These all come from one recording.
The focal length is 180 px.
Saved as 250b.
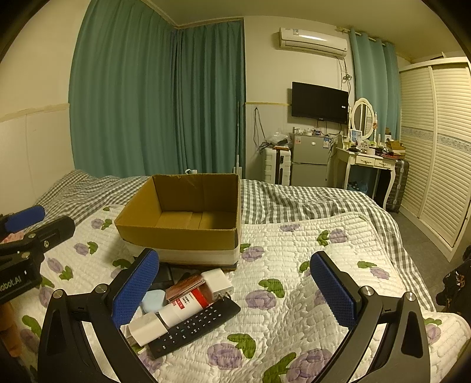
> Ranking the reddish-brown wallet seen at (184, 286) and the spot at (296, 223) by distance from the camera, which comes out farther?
the spot at (296, 223)
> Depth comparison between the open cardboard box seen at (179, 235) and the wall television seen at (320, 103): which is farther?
the wall television
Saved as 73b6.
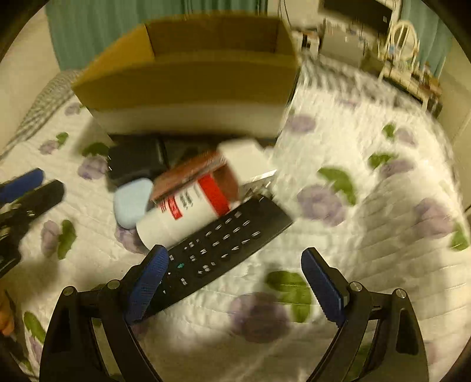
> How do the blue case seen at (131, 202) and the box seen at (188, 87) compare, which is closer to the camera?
the box
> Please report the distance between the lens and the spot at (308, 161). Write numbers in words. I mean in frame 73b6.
seventeen centimetres
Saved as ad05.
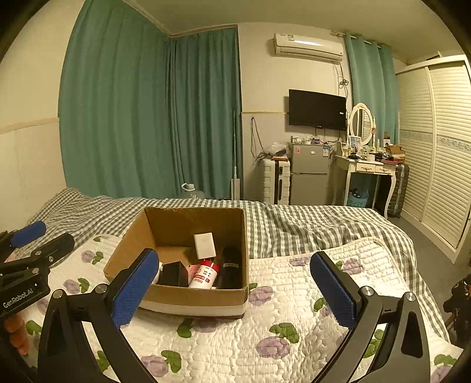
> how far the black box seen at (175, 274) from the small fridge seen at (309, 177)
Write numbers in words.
one hundred seventy-six centimetres
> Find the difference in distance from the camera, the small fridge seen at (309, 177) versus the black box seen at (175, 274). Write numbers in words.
one hundred forty-eight centimetres
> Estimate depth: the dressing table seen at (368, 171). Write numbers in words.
one hundred fifty-five centimetres
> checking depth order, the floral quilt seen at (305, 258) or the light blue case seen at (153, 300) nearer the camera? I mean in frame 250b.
the light blue case
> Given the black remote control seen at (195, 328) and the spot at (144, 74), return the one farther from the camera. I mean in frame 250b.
the spot at (144, 74)
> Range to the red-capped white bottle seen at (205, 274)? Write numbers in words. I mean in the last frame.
twenty-nine centimetres
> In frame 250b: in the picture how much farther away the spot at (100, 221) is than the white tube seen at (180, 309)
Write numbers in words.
eighteen centimetres
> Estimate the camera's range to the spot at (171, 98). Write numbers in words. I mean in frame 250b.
two hundred two centimetres
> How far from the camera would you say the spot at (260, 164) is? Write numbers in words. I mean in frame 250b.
two hundred twenty-seven centimetres
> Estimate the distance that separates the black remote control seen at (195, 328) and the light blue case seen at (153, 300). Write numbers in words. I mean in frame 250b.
nine centimetres
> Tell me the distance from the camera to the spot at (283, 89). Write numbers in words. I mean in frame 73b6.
twelve centimetres
